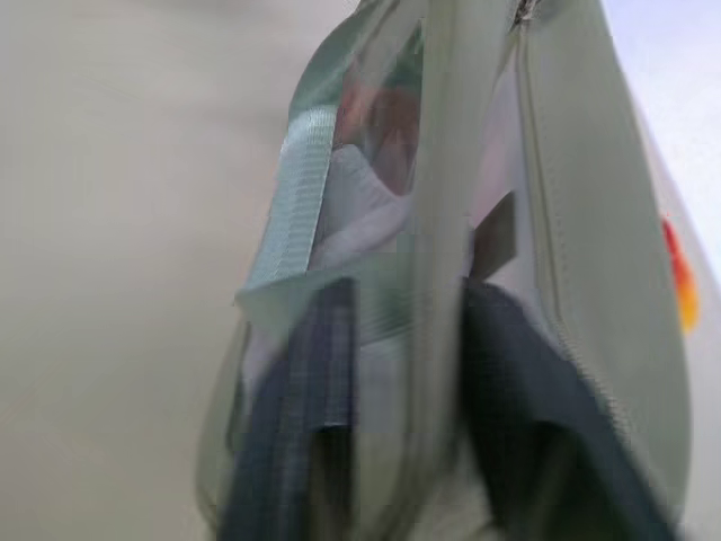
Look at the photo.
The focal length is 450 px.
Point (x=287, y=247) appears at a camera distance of 6.4 inches.
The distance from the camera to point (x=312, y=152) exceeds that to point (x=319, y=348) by 4.1 inches.
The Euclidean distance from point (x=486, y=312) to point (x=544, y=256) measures 1.9 inches.
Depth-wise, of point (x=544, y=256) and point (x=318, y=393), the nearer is point (x=318, y=393).
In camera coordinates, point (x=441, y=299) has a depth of 3.0 inches.
